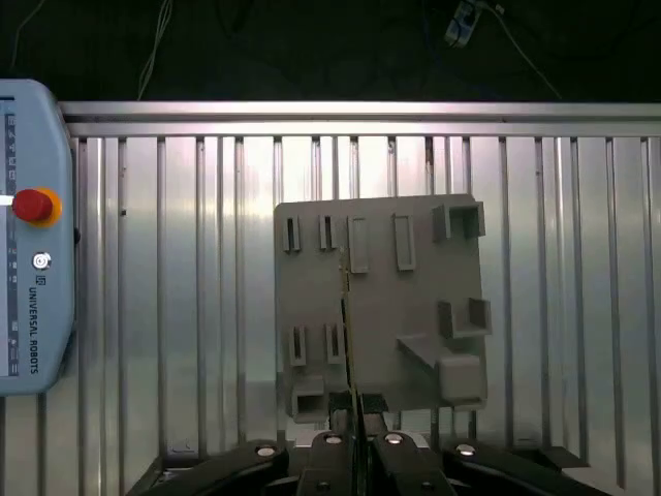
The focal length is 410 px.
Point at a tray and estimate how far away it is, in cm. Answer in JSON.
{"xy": [392, 300], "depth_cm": 41.4}
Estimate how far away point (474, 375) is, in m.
0.278
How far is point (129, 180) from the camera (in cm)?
41.5
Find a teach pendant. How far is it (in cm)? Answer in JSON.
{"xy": [31, 238], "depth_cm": 37.5}
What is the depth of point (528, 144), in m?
0.435
